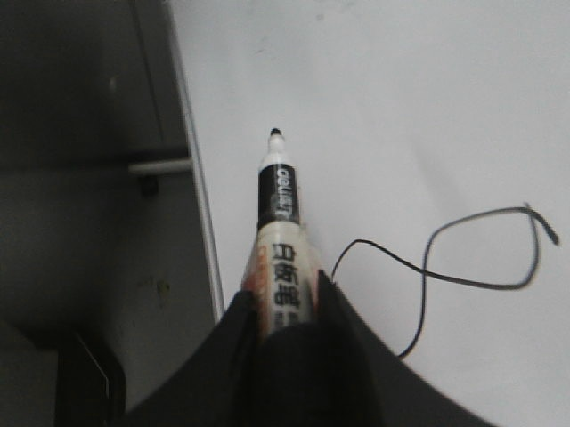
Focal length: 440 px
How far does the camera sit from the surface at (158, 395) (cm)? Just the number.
7.1

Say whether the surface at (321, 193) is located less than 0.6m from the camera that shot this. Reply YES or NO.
YES.

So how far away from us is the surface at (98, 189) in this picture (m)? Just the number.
1.186

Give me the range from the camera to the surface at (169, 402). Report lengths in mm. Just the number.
68

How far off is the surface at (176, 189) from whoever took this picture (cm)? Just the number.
121.2

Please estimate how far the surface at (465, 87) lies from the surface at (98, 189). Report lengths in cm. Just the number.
110.0

